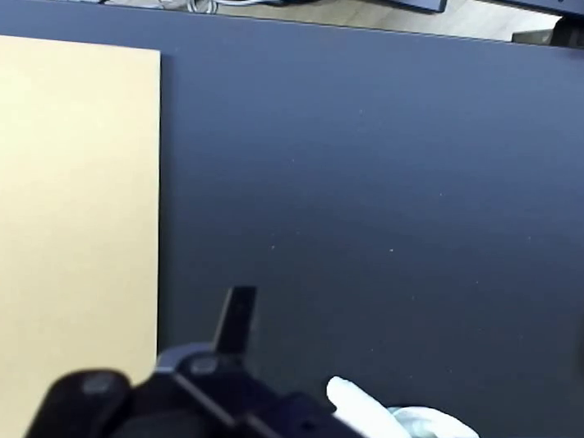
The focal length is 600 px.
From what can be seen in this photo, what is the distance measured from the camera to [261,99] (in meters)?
0.563

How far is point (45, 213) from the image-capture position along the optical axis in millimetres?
579

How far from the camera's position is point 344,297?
62.5 centimetres

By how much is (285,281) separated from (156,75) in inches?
9.20

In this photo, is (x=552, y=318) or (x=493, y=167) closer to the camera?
(x=493, y=167)

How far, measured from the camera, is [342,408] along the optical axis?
0.616 m

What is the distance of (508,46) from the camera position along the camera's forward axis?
1.850 feet

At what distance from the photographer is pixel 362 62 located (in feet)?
1.834

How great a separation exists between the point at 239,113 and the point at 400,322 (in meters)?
0.275

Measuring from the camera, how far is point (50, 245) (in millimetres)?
589

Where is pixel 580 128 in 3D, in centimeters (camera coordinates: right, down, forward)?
(28.4, -8.9, 58.9)

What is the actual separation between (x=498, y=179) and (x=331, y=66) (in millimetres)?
202

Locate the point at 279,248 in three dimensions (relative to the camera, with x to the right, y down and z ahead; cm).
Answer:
(-1.2, 3.0, 60.5)

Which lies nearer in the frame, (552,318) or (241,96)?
(241,96)

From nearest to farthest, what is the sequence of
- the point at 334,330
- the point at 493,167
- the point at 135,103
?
the point at 135,103, the point at 493,167, the point at 334,330

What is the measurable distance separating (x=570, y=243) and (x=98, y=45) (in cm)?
50.0

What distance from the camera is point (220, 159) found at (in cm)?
57.5

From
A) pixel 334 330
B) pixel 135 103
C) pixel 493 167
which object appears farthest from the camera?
pixel 334 330

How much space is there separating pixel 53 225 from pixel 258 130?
0.707 feet

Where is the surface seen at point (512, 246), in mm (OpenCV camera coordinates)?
(230, 28, 619)

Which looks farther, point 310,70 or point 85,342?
point 85,342

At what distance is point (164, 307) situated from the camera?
61.6 cm
